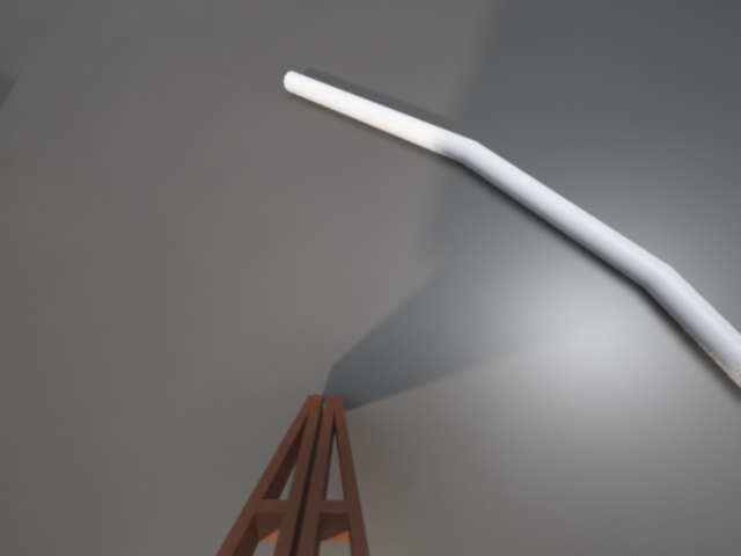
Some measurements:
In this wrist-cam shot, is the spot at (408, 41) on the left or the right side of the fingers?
Right
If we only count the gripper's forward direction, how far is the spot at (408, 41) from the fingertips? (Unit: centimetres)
6 centimetres
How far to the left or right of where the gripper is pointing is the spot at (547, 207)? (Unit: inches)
2 inches right
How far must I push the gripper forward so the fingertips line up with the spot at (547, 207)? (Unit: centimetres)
1 centimetre
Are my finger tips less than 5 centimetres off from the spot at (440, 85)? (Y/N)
N
